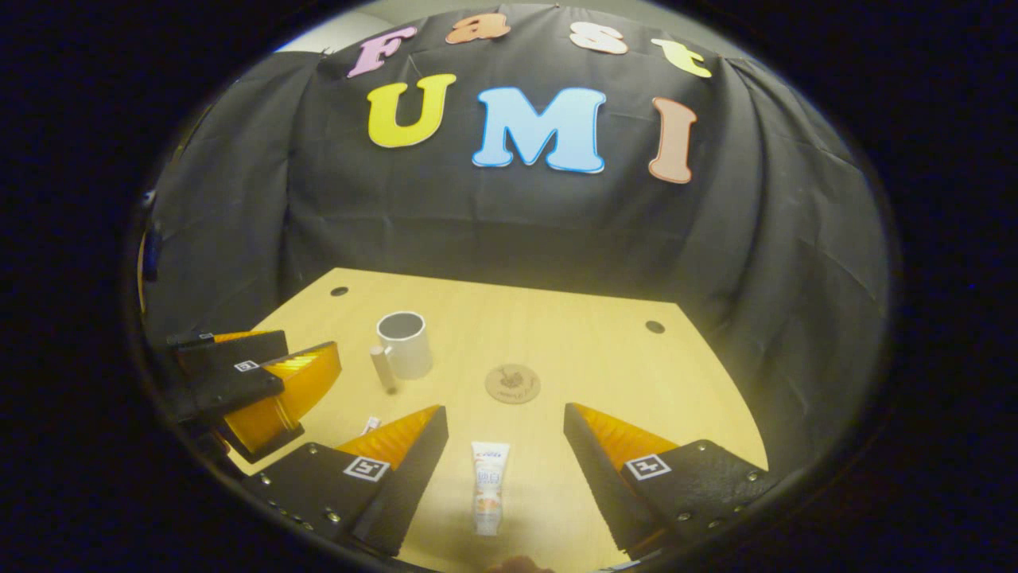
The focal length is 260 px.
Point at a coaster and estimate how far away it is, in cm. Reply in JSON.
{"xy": [513, 383], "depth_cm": 39.9}
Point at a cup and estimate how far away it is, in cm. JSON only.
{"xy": [406, 344], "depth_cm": 34.5}
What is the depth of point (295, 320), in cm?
48.6
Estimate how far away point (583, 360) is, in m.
0.47
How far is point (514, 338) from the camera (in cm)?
52.6
